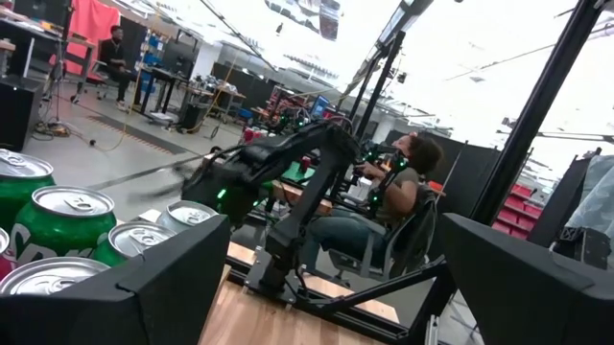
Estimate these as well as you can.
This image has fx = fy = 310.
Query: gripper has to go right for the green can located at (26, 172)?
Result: No.
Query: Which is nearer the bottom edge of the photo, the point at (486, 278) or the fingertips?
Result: The point at (486, 278).
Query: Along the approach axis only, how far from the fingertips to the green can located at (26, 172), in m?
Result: 0.145 m.
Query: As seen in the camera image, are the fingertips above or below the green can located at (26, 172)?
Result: Below.
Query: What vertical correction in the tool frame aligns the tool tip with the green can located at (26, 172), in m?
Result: 0.030 m down.
